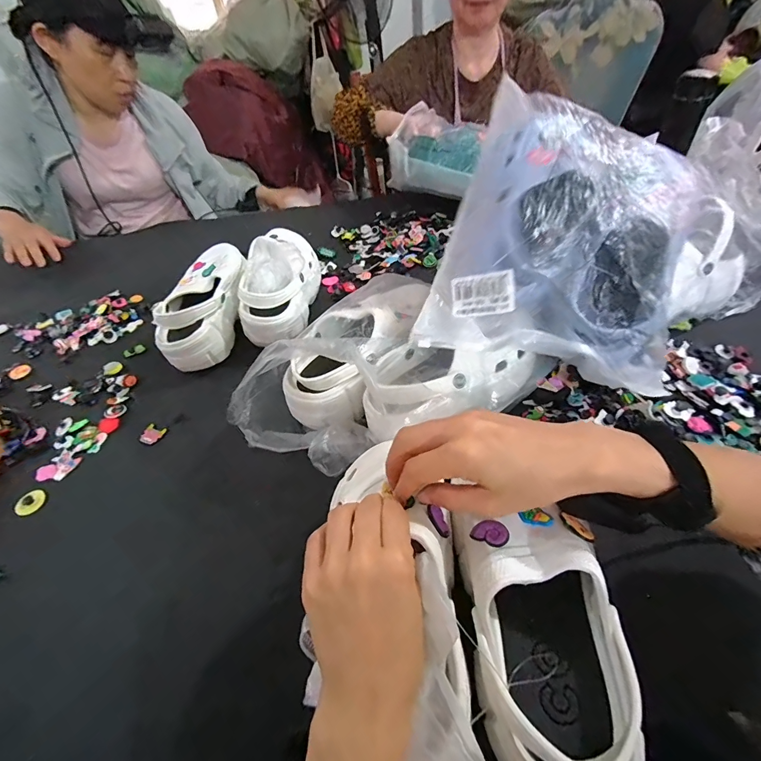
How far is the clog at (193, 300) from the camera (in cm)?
61.0
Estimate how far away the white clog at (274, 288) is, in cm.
62.0
